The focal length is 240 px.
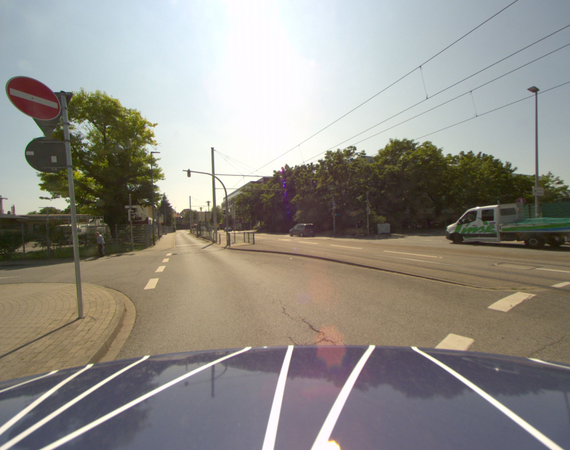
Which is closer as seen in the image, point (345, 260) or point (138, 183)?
point (345, 260)

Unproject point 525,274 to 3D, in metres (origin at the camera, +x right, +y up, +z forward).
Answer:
(6.77, -1.41, 6.58)

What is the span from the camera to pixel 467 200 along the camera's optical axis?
1329 inches

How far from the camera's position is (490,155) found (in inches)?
1370

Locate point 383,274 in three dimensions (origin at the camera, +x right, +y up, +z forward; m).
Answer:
(3.10, -1.54, 7.43)

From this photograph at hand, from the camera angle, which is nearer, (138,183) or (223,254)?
(223,254)

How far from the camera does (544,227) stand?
10.7 m

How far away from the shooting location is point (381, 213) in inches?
1374

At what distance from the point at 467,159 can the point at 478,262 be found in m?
28.5

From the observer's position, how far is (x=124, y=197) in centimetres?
2273

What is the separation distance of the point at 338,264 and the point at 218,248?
1256 centimetres

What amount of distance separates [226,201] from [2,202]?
182 ft

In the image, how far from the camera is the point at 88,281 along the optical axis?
8850 millimetres

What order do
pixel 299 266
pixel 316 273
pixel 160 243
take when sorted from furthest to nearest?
pixel 160 243 → pixel 299 266 → pixel 316 273

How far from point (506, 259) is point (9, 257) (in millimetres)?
26011

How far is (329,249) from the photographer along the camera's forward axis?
1404cm

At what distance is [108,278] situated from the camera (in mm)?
9054

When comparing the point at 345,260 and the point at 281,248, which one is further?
the point at 281,248

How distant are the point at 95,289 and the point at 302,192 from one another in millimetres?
31545

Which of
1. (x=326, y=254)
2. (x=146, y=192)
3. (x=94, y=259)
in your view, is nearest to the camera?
(x=326, y=254)

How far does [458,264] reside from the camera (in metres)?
8.21

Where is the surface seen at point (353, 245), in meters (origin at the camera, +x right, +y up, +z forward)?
(4.63, -1.41, 15.94)

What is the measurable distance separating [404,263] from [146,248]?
65.0 ft
